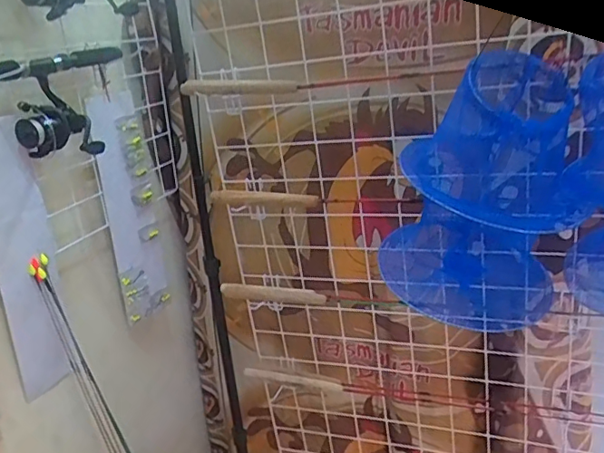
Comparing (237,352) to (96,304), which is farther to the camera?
(237,352)

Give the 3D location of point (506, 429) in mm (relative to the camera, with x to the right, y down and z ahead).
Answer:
(351, 349, 903)

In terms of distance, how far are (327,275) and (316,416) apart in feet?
1.031

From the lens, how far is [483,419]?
0.910 m

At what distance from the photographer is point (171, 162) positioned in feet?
3.418

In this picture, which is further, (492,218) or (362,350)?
(362,350)

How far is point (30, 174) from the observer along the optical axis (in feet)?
2.435

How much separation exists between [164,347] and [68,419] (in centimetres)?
23.7

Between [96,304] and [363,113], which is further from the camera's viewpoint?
[96,304]

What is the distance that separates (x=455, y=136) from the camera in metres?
0.719

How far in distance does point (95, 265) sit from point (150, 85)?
0.345 meters

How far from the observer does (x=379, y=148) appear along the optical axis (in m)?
0.843

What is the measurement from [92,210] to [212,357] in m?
0.465

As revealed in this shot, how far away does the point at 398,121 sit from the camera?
34.99 inches

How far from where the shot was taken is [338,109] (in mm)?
855

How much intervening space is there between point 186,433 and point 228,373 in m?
0.289

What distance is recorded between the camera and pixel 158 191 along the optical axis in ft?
3.307

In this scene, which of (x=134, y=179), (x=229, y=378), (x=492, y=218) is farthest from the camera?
(x=229, y=378)

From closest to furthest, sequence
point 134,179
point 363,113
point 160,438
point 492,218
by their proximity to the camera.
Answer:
point 492,218, point 363,113, point 134,179, point 160,438

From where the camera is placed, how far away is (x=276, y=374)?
3.137ft

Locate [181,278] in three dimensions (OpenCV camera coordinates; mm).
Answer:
(-252, 109, 1106)

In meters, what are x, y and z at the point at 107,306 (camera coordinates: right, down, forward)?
(-0.346, 0.143, 0.937)

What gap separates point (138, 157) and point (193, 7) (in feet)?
0.949
